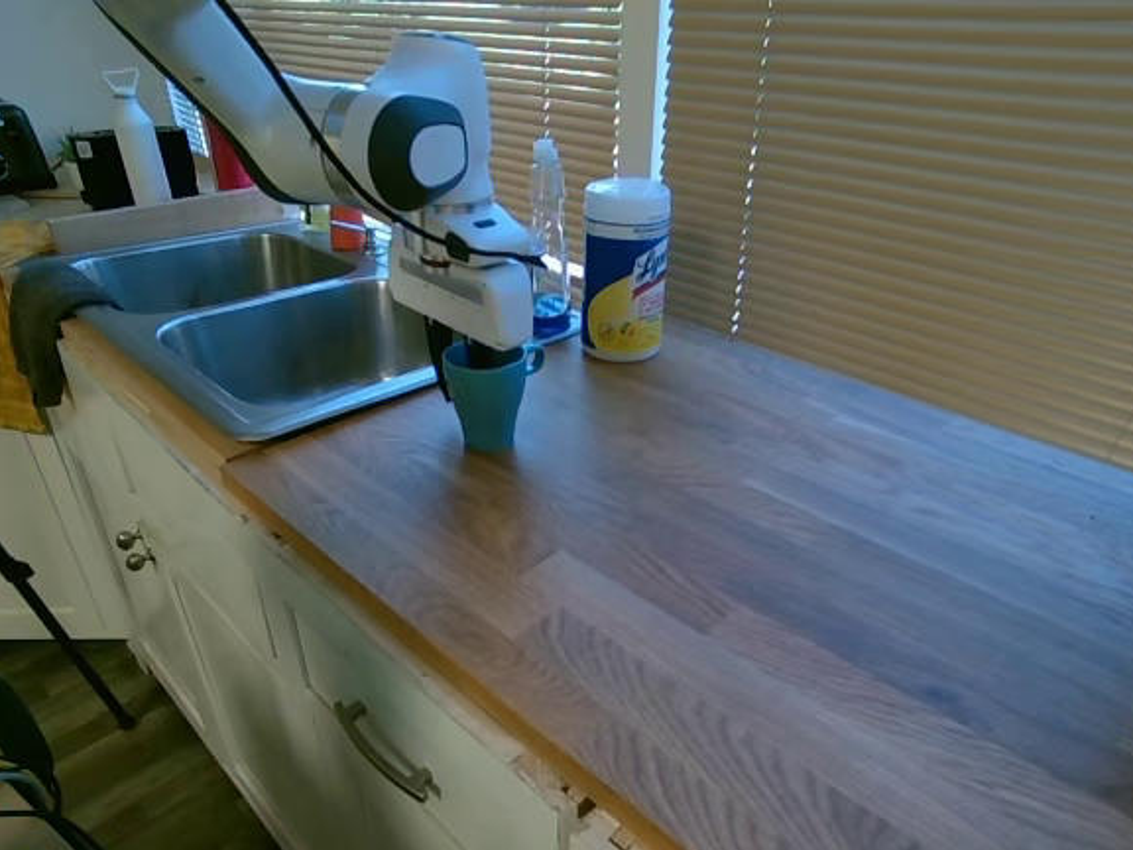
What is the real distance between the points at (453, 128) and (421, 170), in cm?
4.7
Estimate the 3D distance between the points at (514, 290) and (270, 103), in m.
0.24
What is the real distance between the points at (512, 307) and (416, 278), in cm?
14.3
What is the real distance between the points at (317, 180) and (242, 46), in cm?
10.2
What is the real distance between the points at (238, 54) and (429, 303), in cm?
27.1
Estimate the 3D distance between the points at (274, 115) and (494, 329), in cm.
24.3
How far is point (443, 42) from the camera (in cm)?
61.5
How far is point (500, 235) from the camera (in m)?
0.68
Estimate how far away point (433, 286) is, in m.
0.76
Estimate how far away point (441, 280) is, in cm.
74.6
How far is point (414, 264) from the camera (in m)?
0.77
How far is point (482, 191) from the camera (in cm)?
68.7
